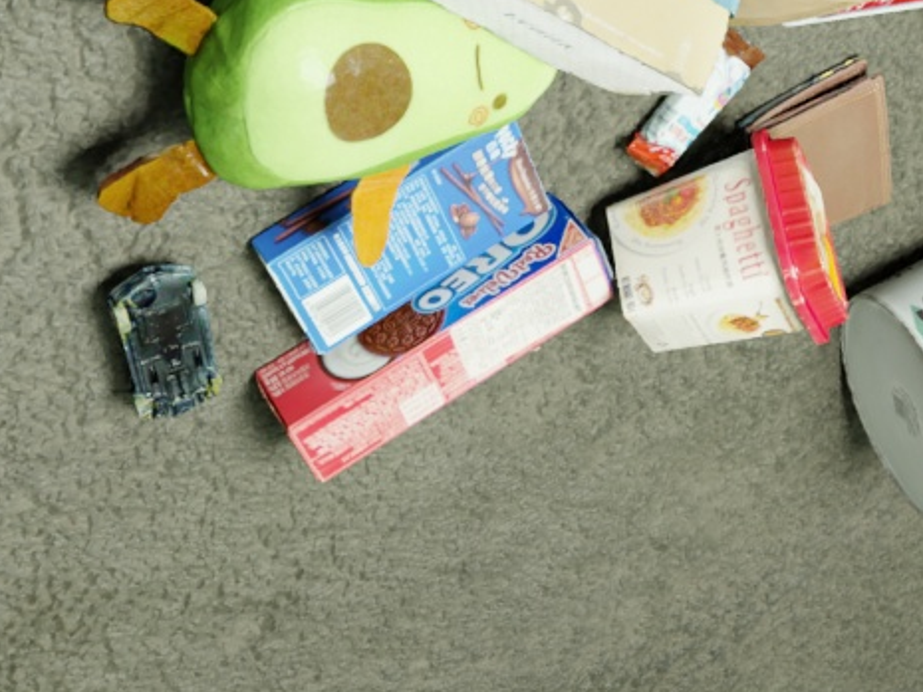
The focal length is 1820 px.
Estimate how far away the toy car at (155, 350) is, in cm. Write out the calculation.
Edge pixels: (146, 264), (184, 412)
True size ≈ 8.1 cm
Size in the image = √((184 - 146)² + (412 - 264)²) = 153 px
Depth = focal length · true size / size in the image = 1820 · 8.1 / 153 = 96.4 cm
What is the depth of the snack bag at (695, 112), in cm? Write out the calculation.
Edge pixels: (747, 42), (637, 165)
True size ≈ 10.0 cm
Size in the image = √((747 - 637)² + (165 - 42)²) = 165 px
Depth = focal length · true size / size in the image = 1820 · 10.0 / 165 = 110.3 cm
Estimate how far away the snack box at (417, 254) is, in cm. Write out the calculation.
Edge pixels: (283, 301), (528, 152)
True size ≈ 16.1 cm
Size in the image = √((528 - 283)² + (301 - 152)²) = 287 px
Depth = focal length · true size / size in the image = 1820 · 16.1 / 287 = 102.1 cm
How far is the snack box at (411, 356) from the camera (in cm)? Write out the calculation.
Edge pixels: (285, 431), (598, 240)
True size ≈ 21.5 cm
Size in the image = √((598 - 285)² + (431 - 240)²) = 367 px
Depth = focal length · true size / size in the image = 1820 · 21.5 / 367 = 106.6 cm
